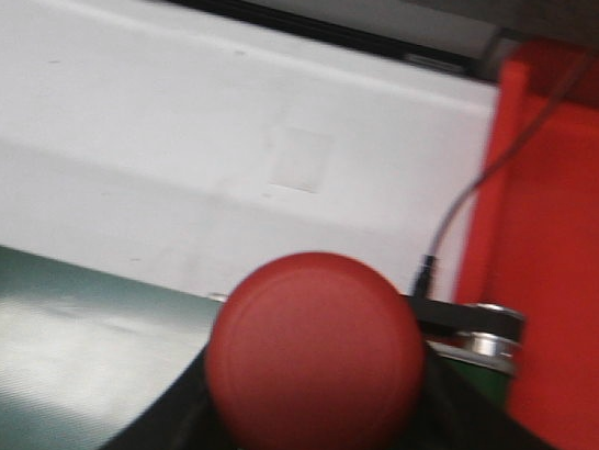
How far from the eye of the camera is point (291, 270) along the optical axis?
3.70 inches

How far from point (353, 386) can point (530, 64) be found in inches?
11.42

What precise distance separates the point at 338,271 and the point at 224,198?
8.88 inches

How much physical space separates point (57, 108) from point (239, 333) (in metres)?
0.29

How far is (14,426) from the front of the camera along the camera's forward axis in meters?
0.20

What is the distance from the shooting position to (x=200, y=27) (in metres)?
0.36

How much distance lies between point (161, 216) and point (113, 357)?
4.38 inches

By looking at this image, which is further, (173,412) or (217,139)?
(217,139)

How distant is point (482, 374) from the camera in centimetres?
20.9

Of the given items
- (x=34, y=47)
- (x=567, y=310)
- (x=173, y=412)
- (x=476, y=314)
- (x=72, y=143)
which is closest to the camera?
(x=173, y=412)

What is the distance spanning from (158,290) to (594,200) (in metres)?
0.25

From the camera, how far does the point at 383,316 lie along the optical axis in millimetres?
90

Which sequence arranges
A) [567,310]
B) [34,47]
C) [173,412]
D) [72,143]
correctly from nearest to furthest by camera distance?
1. [173,412]
2. [567,310]
3. [72,143]
4. [34,47]

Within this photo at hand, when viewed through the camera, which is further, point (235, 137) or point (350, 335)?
point (235, 137)

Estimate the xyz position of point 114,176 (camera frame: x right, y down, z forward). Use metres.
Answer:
(-0.106, -0.028, 0.314)

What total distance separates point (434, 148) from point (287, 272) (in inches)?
10.16

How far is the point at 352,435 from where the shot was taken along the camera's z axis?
8.4cm

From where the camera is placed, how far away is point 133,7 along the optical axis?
366 mm

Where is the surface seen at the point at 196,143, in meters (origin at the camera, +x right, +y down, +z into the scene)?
(-0.062, -0.049, 0.327)

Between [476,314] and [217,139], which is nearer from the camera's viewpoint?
[476,314]

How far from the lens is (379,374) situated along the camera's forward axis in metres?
0.09

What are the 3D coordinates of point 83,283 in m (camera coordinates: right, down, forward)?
(-0.086, 0.023, 0.218)

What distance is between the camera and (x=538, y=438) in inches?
2.88
